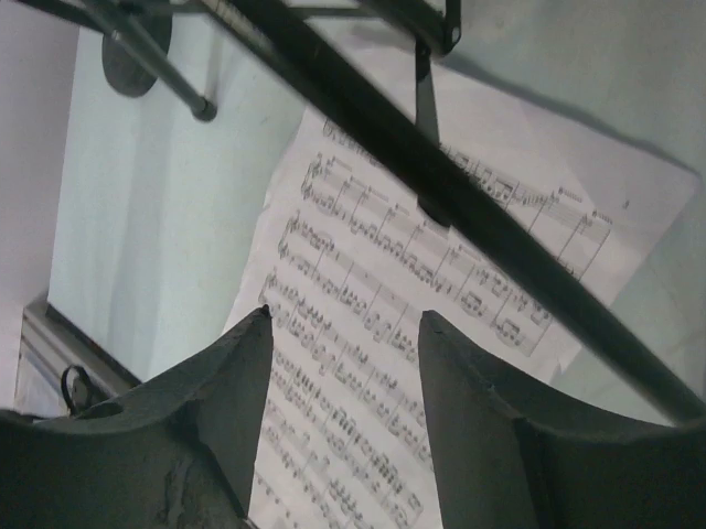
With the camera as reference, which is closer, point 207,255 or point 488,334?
point 488,334

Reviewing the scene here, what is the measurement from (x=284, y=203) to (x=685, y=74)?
22.9cm

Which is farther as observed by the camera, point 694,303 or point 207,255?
point 207,255

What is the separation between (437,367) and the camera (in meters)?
0.121

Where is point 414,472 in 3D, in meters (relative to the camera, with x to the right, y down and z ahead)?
(0.034, 0.116, 0.265)

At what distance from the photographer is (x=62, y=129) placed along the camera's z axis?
2.109 ft

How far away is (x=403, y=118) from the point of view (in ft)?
0.322

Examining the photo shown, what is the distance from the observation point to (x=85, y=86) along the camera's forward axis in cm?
54.5

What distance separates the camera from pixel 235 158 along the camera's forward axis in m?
0.372

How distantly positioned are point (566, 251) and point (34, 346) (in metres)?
0.687

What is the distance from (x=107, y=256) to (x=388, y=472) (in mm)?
390

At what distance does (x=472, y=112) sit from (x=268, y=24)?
176 mm

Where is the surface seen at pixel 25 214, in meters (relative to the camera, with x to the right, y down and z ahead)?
(-0.447, -0.069, 0.641)

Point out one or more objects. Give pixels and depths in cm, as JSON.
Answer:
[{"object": "tripod leg", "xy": [451, 200], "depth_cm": 10.2}]

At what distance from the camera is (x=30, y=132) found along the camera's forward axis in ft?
2.025

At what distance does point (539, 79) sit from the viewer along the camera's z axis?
0.227 meters

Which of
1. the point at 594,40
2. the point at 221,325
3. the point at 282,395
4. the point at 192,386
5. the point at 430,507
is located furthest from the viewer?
the point at 221,325

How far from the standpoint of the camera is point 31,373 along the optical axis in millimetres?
648
